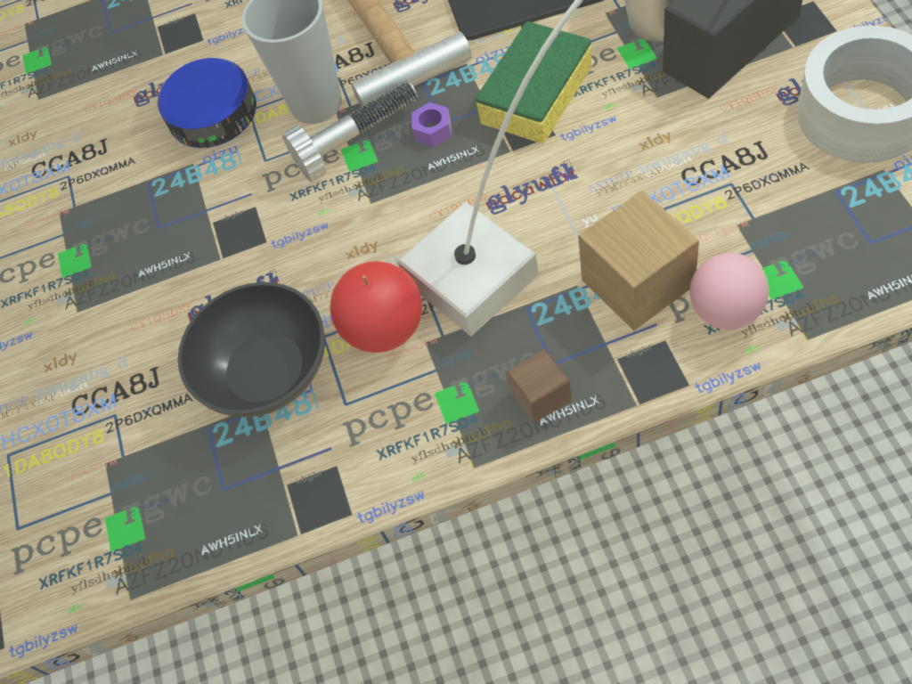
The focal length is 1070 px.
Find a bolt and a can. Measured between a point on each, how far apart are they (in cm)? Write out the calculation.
Bolt: at (343, 130), depth ≈ 92.4 cm
Can: at (207, 102), depth ≈ 95.9 cm
Offset across the image ≈ 13.0 cm
Depth offset = 95.9 - 92.4 = 3.5 cm
Total distance = sqrt(offset across the image^2 + depth offset^2) = sqrt(13.0^2 + 3.5^2) = 13.5 cm
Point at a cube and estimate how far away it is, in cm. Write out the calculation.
Pixel: (539, 386)
Edges: (524, 361), (555, 410)
Size in pixels = sqrt((555 - 524)^2 + (410 - 361)^2) = 58 px
Real size ≈ 4.3 cm
Distance = focal length * real size / size in pixels = 1070 * 4.3 / 58 = 79.3 cm
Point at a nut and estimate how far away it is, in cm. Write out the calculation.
Pixel: (430, 117)
Edges: (431, 103), (431, 145)
Size in pixels = 145 - 103 = 42 px
Real size ≈ 3.9 cm
Distance = focal length * real size / size in pixels = 1070 * 3.9 / 42 = 99.4 cm
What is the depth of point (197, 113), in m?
0.954
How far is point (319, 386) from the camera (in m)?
0.837
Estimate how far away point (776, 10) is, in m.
0.910
